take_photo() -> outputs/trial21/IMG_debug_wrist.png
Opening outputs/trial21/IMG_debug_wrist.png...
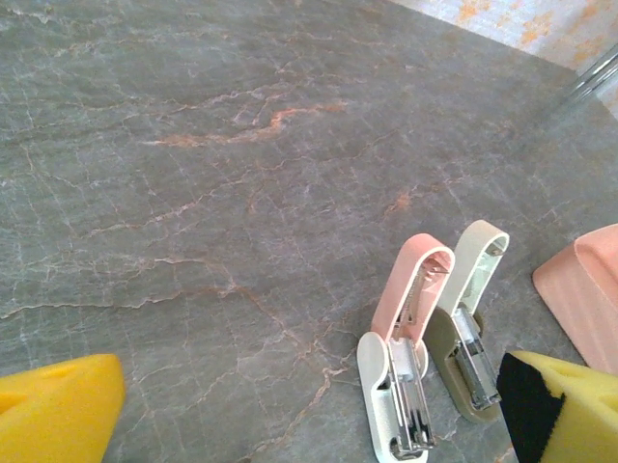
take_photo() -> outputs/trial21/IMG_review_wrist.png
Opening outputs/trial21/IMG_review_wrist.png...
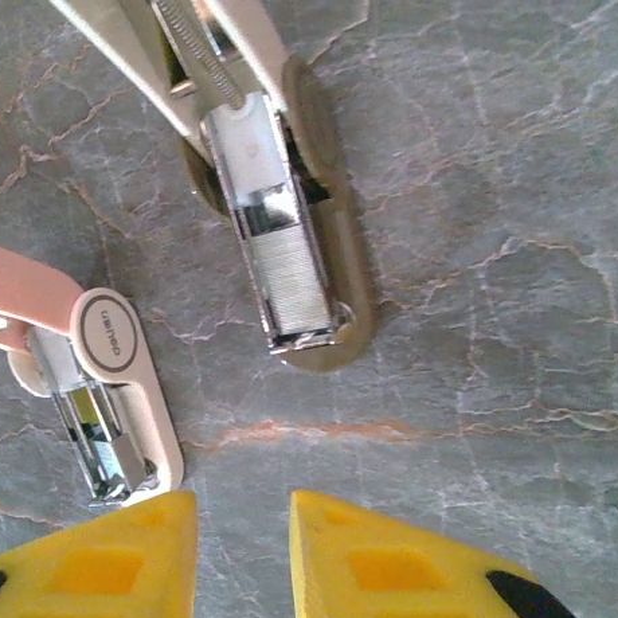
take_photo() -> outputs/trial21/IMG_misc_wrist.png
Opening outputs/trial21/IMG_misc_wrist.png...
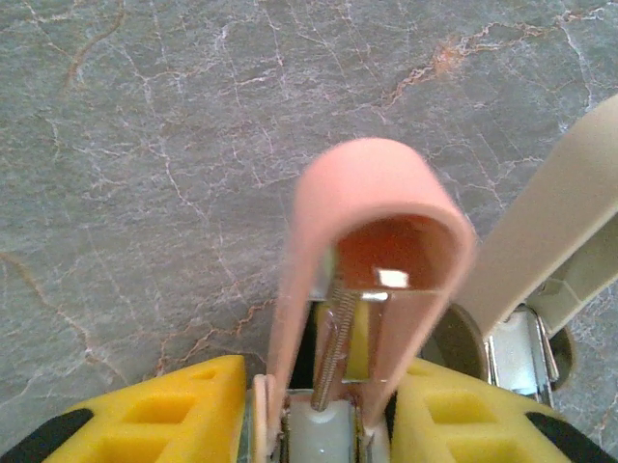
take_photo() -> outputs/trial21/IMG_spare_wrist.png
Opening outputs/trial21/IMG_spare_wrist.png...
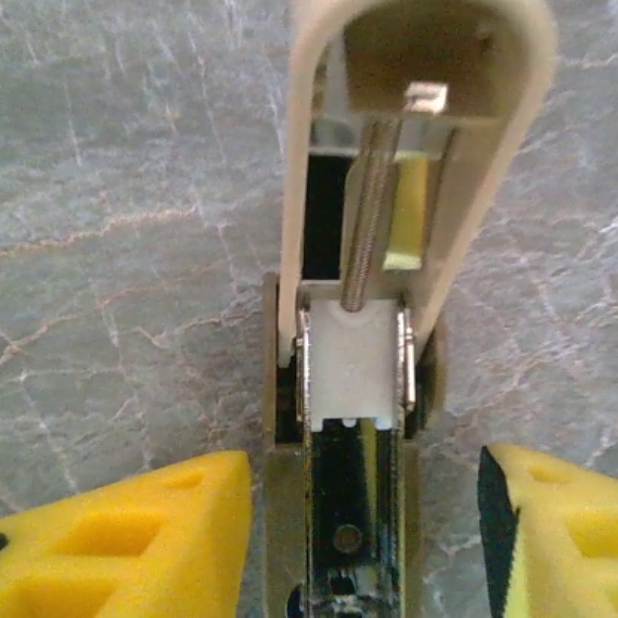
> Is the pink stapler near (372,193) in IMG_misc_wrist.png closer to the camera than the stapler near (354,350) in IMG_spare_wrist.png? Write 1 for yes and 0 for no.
1
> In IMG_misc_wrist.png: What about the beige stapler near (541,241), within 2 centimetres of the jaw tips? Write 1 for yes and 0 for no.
0
